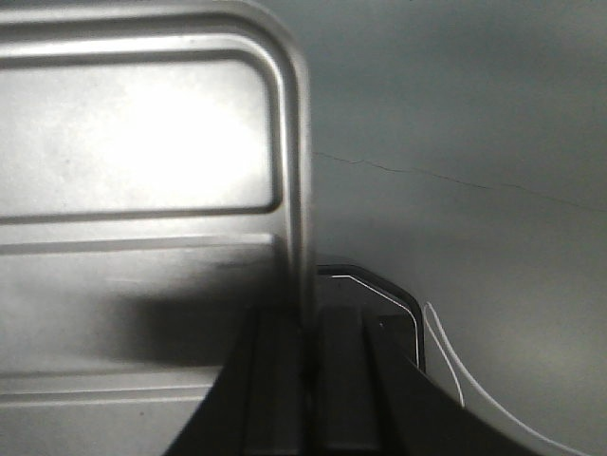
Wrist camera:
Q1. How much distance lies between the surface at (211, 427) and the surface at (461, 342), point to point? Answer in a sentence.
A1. The distance is about 1.032 metres.

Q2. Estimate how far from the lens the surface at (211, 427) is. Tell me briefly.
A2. Maybe 0.071 metres.

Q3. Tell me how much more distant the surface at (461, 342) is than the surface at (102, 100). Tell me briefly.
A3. by 0.894 metres

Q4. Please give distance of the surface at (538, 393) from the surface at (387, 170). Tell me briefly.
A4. Approximately 0.582 metres.

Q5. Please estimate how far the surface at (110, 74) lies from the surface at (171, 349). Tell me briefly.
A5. Roughly 0.074 metres.

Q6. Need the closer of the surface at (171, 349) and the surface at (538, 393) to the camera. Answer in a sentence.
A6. The surface at (171, 349) sits closer.

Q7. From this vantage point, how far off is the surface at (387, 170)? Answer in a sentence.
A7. That's 0.966 metres.

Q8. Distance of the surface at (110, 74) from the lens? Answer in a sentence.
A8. The depth is 0.114 metres.

